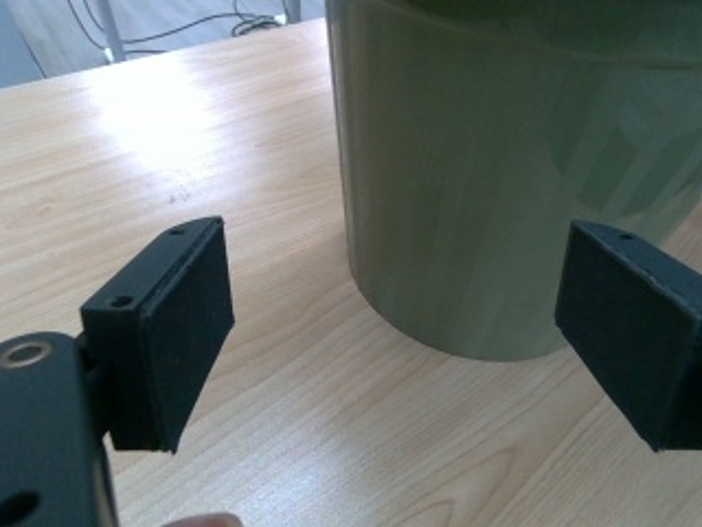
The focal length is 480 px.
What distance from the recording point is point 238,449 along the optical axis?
21.7 centimetres

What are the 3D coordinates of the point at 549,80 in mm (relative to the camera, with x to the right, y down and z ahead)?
(55, -50, 128)

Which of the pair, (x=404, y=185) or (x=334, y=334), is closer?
(x=404, y=185)

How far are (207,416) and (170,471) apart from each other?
0.03m

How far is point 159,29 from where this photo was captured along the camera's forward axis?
2060 millimetres

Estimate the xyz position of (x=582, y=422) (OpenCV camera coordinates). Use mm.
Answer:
(114, 78, 229)

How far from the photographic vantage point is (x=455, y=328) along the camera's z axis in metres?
0.23

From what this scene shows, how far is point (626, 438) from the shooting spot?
0.735ft

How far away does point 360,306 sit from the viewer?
10.85 inches

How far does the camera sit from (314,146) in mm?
390

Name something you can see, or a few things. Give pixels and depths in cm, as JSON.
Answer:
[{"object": "bin", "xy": [516, 165], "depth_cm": 15.3}]

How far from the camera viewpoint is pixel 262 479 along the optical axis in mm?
208

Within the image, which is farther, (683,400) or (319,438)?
(319,438)

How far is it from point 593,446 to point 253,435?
161 millimetres

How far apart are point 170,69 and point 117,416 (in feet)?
1.58

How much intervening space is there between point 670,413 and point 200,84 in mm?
471

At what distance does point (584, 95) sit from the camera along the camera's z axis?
12.9 cm

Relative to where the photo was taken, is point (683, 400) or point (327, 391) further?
point (327, 391)
